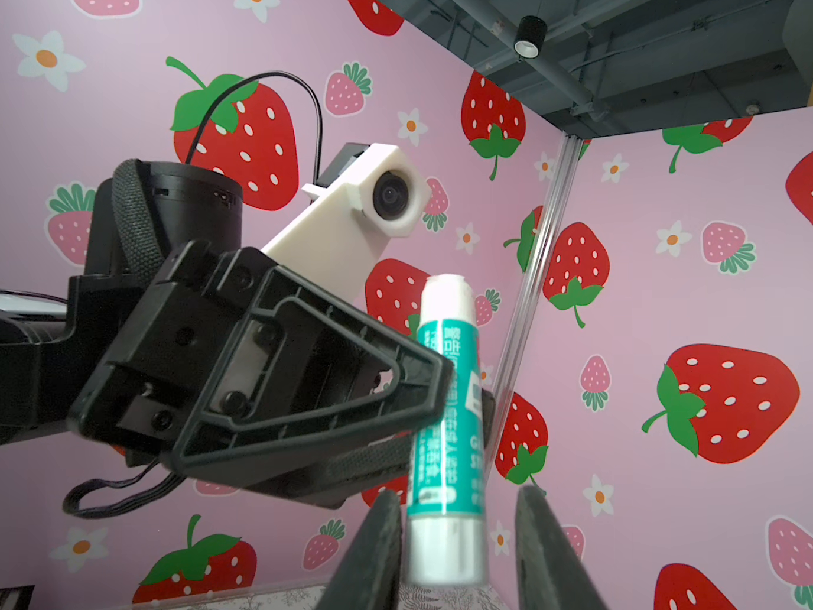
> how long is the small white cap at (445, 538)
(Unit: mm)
Around 18 mm long.
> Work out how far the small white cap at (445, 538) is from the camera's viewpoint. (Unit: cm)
It's roughly 8.8 cm from the lens.
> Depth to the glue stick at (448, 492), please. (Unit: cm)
The glue stick at (448, 492) sits about 9.2 cm away.
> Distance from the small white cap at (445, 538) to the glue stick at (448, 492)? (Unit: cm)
Best guess: 0.9 cm.
